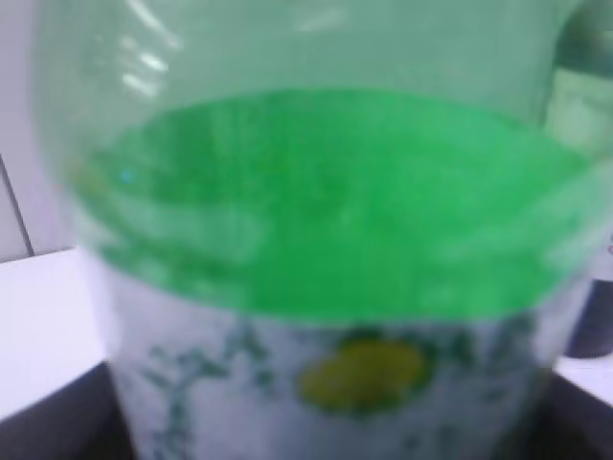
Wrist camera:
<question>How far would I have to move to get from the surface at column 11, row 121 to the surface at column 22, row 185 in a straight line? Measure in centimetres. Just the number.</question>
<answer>4.3</answer>
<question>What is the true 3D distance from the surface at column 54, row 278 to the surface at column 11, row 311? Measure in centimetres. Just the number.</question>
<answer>3.4</answer>
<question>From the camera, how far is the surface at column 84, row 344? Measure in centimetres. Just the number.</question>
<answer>24.7</answer>
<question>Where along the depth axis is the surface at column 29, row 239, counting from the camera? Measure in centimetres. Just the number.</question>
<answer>32.0</answer>
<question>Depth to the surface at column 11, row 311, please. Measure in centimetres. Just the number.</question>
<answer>26.2</answer>
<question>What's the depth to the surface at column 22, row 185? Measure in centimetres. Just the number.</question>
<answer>30.0</answer>
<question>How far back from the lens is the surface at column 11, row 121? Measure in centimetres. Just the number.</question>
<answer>27.8</answer>
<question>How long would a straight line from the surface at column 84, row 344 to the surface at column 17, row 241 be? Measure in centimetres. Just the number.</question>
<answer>11.5</answer>
